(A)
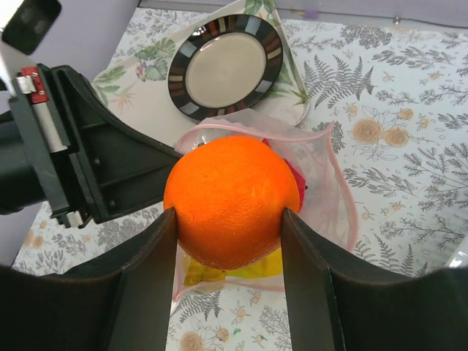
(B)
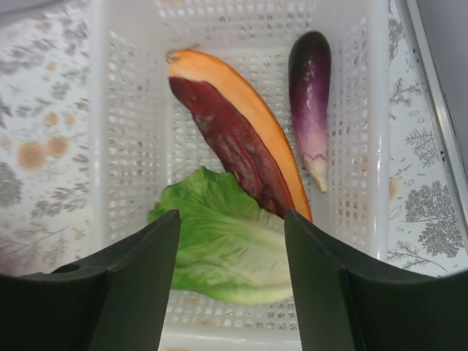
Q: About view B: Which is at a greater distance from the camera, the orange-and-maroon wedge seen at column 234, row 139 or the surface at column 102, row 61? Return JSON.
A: {"result": "orange-and-maroon wedge seen at column 234, row 139"}
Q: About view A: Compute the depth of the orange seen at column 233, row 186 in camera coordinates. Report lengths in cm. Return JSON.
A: {"result_cm": 13}
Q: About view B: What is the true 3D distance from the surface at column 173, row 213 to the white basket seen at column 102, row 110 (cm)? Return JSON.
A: {"result_cm": 18}
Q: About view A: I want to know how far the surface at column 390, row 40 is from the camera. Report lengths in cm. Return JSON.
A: {"result_cm": 45}
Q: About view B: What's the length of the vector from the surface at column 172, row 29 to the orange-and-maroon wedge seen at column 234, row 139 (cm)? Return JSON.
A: {"result_cm": 14}
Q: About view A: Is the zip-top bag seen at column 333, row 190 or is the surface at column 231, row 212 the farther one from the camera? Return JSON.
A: {"result": "zip-top bag seen at column 333, row 190"}
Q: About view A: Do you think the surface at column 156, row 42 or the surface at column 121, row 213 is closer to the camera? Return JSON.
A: {"result": "surface at column 121, row 213"}
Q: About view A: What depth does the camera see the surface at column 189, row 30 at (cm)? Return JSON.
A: {"result_cm": 60}
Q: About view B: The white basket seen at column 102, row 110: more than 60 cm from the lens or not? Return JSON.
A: {"result": false}
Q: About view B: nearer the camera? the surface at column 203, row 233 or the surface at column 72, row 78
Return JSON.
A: {"result": "surface at column 203, row 233"}
